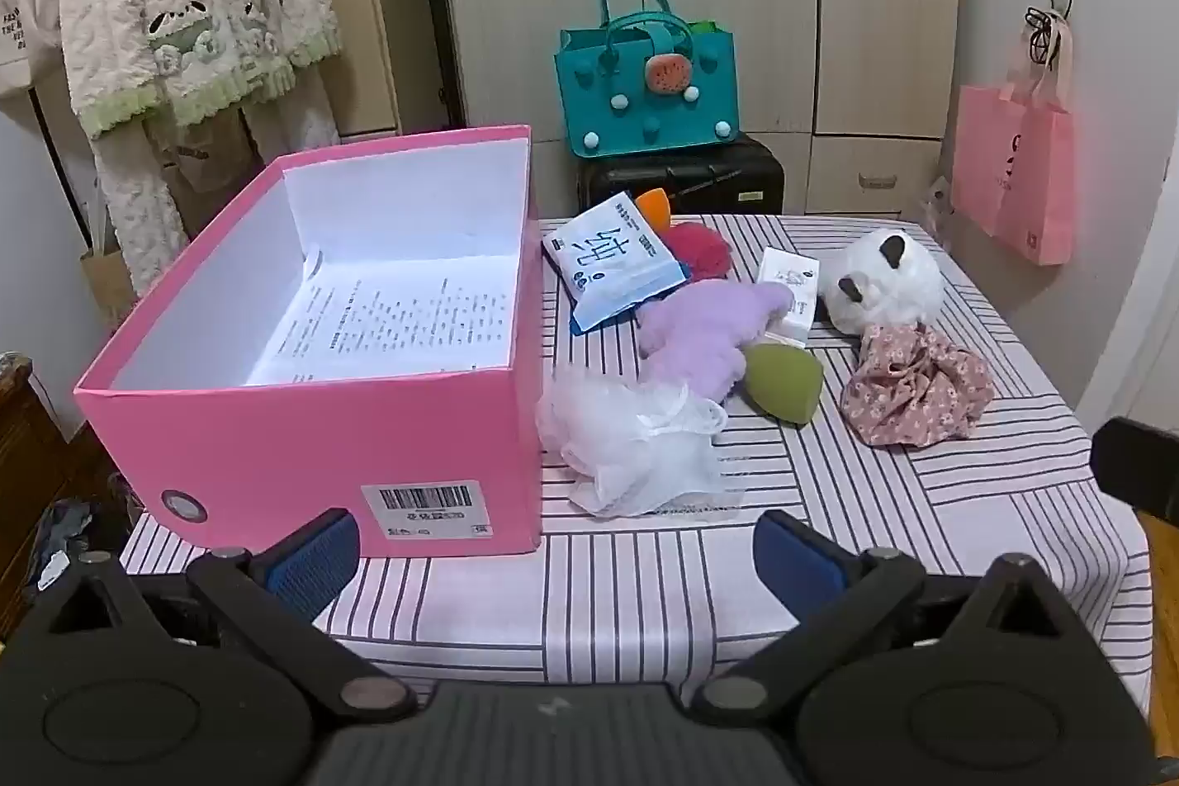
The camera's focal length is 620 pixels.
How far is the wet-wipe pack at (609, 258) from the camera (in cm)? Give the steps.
Actual size ≈ 7.1 cm
Opposite edges: (564, 281), (657, 235)
Size in pixels = √((657 − 564)² + (281 − 235)²) = 104 px
Depth = focal length × actual size / size in pixels = 620 × 7.1 / 104 = 42.3 cm
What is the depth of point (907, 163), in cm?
115.4
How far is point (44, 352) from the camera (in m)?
1.068
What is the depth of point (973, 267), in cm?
105.9
